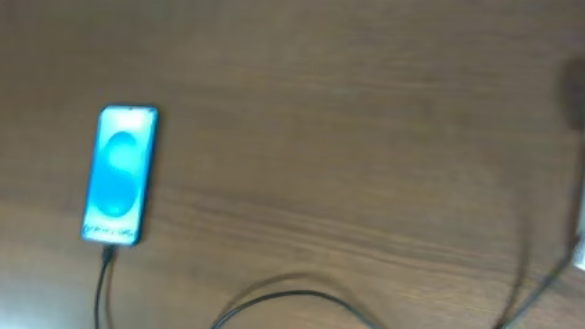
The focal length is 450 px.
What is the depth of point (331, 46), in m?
0.48
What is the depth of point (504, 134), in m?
0.42
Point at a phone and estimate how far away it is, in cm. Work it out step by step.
Location: (125, 133)
Edge pixels: (109, 242), (129, 106)
Span in the image = √((129 - 109)² + (242 - 106)²) = 137 px
Physical span ≈ 16.0 cm
Depth = focal length · physical span / span in the image = 450 · 16.0 / 137 = 52.6 cm
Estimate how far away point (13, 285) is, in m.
0.56
